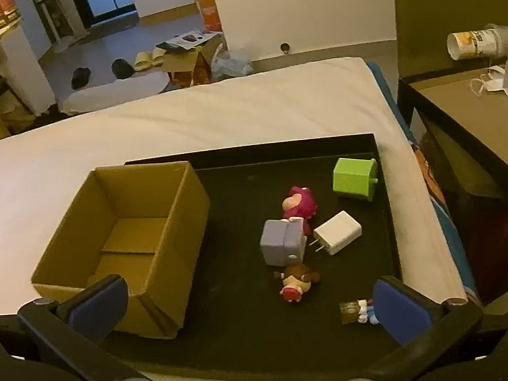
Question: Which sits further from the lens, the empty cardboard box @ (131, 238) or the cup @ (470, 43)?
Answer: The cup.

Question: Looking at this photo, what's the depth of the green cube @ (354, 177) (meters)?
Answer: 0.429 meters.

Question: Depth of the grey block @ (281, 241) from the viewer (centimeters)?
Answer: 38.9 centimeters.

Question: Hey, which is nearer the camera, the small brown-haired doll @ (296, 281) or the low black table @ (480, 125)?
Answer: The small brown-haired doll.

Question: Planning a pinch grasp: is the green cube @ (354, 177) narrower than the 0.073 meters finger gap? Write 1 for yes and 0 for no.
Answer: 1

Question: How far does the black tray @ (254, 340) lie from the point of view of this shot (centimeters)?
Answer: 35.3 centimeters.

